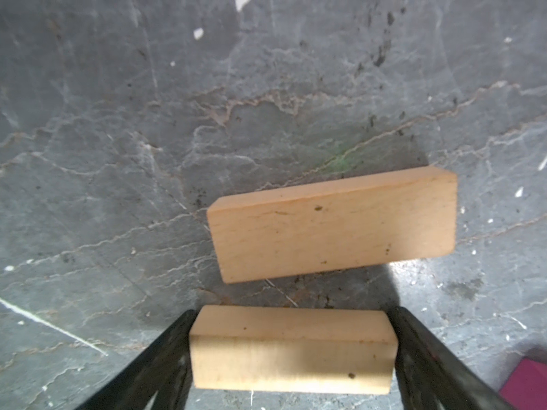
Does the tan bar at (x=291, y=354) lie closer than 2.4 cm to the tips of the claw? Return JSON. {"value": true}
